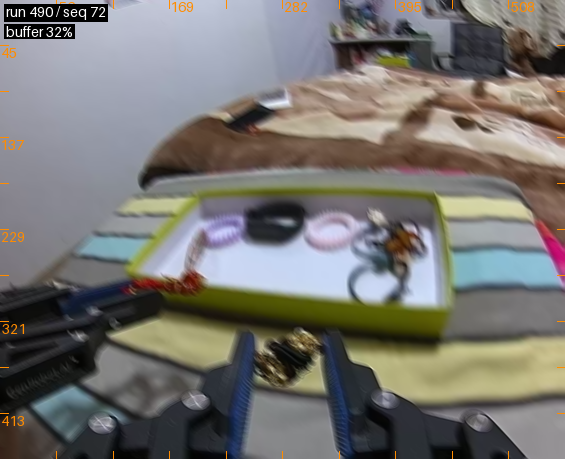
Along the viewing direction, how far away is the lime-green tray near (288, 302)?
21.3cm.

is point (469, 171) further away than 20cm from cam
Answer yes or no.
Yes.

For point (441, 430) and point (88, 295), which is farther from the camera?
Point (88, 295).

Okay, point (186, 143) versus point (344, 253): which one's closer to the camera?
Point (344, 253).

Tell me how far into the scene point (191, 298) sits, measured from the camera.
25.4cm.

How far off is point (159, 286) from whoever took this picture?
18.6cm.

